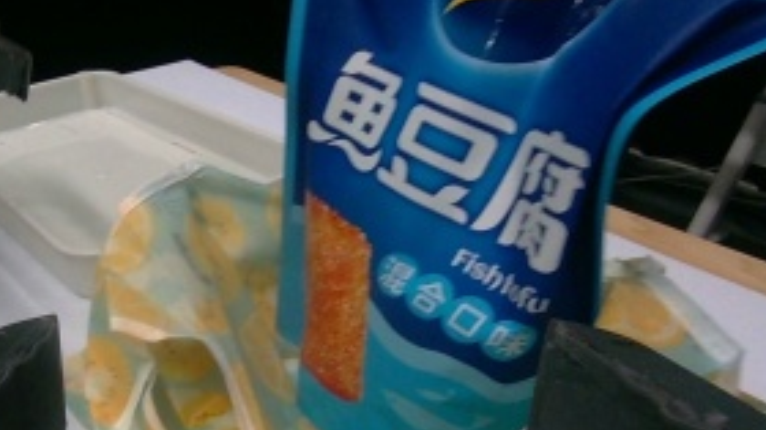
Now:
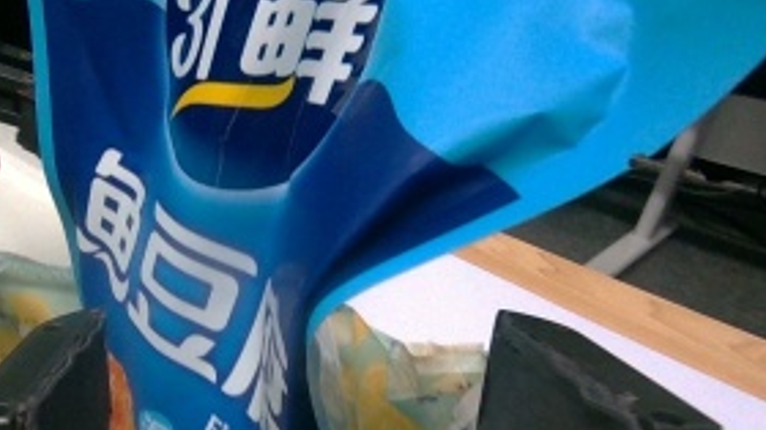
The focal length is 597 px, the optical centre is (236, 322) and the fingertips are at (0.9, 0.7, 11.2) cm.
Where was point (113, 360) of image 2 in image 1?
[347, 225]
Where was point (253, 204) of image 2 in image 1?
[518, 74]
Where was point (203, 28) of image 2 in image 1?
out of view
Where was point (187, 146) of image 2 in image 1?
[464, 28]
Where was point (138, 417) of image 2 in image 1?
[378, 264]
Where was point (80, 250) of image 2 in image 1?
[311, 142]
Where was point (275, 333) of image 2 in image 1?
[546, 164]
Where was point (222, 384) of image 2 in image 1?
[472, 224]
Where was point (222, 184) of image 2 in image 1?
[493, 59]
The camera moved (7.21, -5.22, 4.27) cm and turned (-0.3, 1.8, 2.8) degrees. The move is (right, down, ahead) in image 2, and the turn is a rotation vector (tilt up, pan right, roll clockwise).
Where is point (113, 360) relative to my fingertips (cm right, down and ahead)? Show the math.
In image 1: (347, 225)
Lens distortion: small
Without the rotation = (347, 225) rotated by (0.3, -1.8, -2.8) degrees = (323, 217)
Shift in x = 323 - 113 = 210 px
Pixels from centre = 323 - 236 = 87 px
Depth = (focal length * move right - pixels from centre * move ahead) / shift = (597 * 7.21 - 87 * 4.27) / 210 = (4304.37 - 371.49) / 210 = 3932.88 / 210 = 18.7 cm
Right of the camera = (x - centre x) * depth / focal length = (113 - 236) * 18.7 / 597 = -3.9 cm
Down from the camera = (y - centre y) * depth / focal length = (360 - 322) * 18.7 / 597 = 1.2 cm
Offset = (right, down, depth) - fingertips = (-3.9, 1.2, 18.7) - (0.9, 0.7, 11.2) = (-4.8, 0.5, 7.5) cm
Would closing now pinch that exact spot? no
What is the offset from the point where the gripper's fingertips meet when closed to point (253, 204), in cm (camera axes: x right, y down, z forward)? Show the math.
In image 1: (518, 74)
Lens distortion: small
Without the rotation = (518, 74) rotated by (0.3, -1.8, -2.8) degrees = (484, 61)
Shift in x = 484 - 253 = 231 px
Pixels from centre = 484 - 236 = 248 px
Depth = (focal length * move right - pixels from centre * move ahead) / shift = (597 * 7.21 - 248 * 4.27) / 231 = (4304.37 - 1058.96) / 231 = 3245.41 / 231 = 14.0 cm
Right of the camera = (x - centre x) * depth / focal length = (253 - 236) * 14.0 / 597 = 0.4 cm
Down from the camera = (y - centre y) * depth / focal length = (204 - 322) * 14.0 / 597 = -2.8 cm
Offset = (right, down, depth) - fingertips = (0.4, -2.8, 14.0) - (0.9, 0.7, 11.2) = (-0.5, -3.5, 2.8) cm
Would closing now pinch that exact spot? no
